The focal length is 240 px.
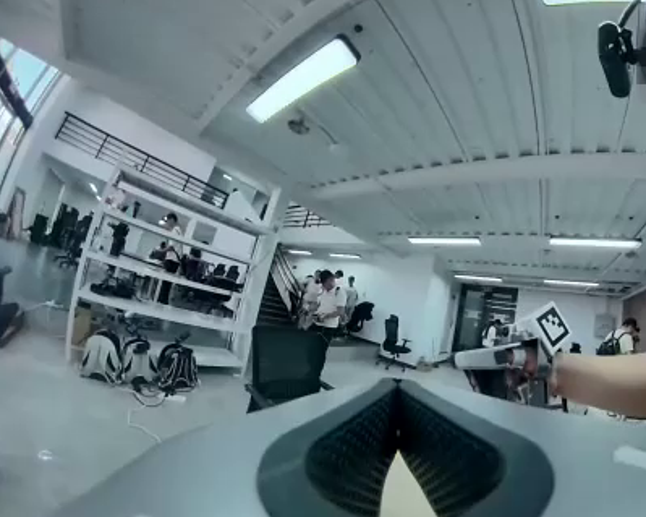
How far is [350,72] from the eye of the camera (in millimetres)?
1651

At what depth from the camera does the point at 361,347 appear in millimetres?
5520

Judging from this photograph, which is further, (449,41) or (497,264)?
(497,264)

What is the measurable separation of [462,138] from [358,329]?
503.6cm

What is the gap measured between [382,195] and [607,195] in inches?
116.75

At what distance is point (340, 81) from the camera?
1.79 meters

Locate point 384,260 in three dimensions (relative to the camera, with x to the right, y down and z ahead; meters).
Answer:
(1.528, 0.041, 6.015)

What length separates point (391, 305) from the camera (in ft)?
18.49

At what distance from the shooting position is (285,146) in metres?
3.07

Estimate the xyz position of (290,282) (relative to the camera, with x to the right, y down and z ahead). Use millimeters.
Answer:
(-962, 712, 7397)

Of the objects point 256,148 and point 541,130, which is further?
point 256,148

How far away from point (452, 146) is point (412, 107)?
599 millimetres

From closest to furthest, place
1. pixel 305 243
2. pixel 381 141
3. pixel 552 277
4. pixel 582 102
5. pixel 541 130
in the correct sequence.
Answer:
pixel 582 102 → pixel 541 130 → pixel 381 141 → pixel 552 277 → pixel 305 243

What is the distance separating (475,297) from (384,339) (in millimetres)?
2585

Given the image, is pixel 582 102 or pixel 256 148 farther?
pixel 256 148

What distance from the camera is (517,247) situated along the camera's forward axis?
10.883ft

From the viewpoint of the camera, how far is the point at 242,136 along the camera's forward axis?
3109 mm

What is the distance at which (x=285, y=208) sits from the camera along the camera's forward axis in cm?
389.5

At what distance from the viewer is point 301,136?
2.75 metres

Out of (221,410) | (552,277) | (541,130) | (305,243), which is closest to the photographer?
(541,130)

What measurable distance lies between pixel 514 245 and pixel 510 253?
94.4 centimetres

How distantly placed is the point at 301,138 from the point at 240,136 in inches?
36.18

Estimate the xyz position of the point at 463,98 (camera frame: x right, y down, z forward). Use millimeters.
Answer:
(1000, -1260, 1452)
